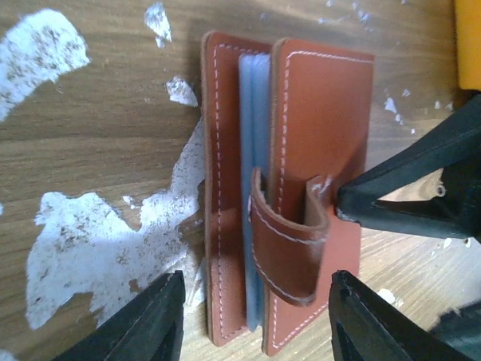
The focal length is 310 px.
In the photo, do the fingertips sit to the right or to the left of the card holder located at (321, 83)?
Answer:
left
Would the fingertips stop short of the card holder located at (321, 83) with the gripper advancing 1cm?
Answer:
yes
